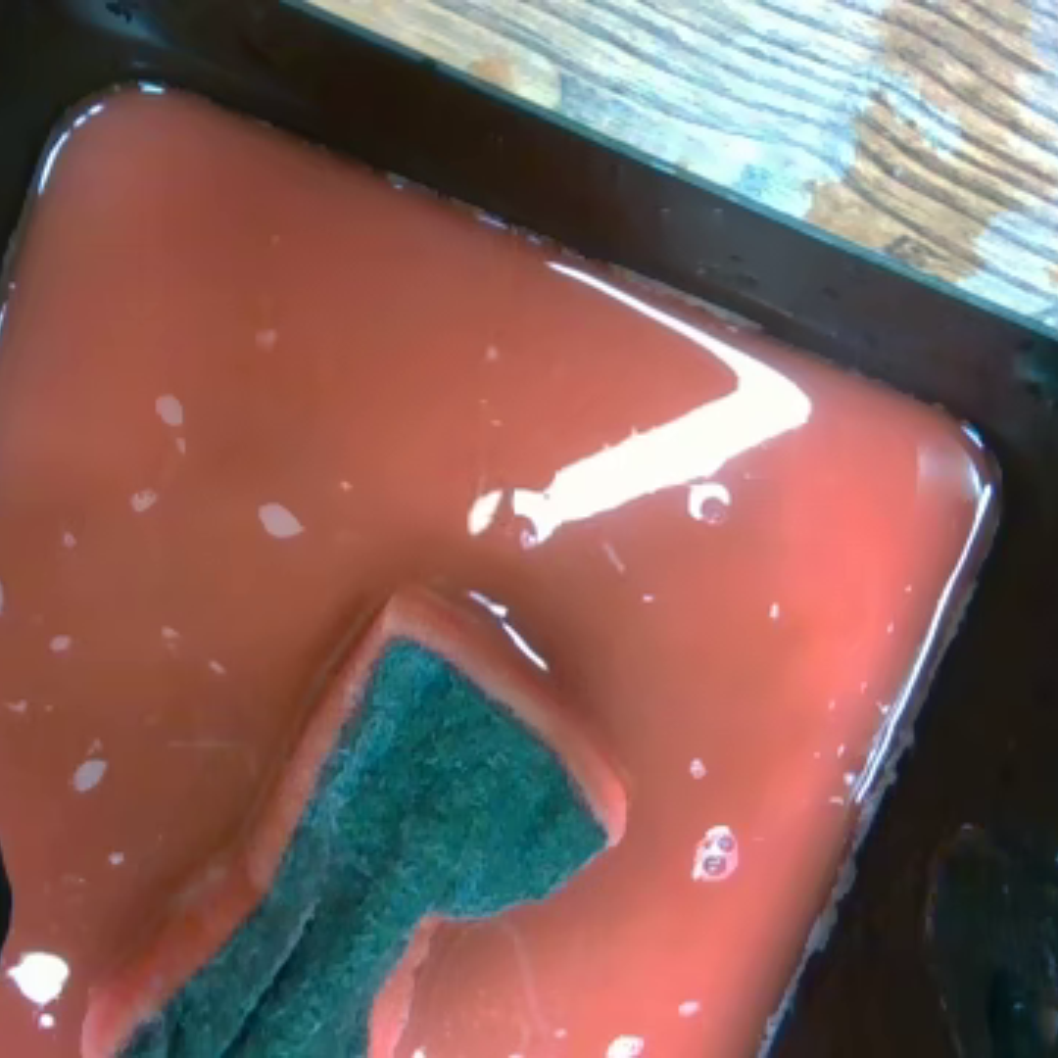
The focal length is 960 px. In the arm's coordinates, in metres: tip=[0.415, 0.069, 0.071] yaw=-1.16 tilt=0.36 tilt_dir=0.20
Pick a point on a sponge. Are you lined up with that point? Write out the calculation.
Sponge: pixel (445, 806)
Spot straight below the gripper: (439, 729)
Offset right in the picture ≈ 0.001 m
Offset up in the picture ≈ -0.011 m
Picture right, in the arm's axes = (cos(yaw), sin(yaw)) = (cos(-1.16), sin(-1.16)) = (0.399, -0.917)
Picture up, in the arm's axes = (-sin(yaw), cos(yaw)) = (0.917, 0.399)
Move = offset right × picture right + offset up × picture up = 0.001 × (0.399, -0.917) + (-0.011) × (0.917, 0.399) = (-0.010, -0.005) m
New position = tip + move = (0.415, 0.069) + (-0.010, -0.005) = (0.405, 0.064) m
Distance to move = √((-0.010)² + (-0.005)²) = 0.011 m
Lined up (within 0.02 m)? 0.011 < 0.02, so yes
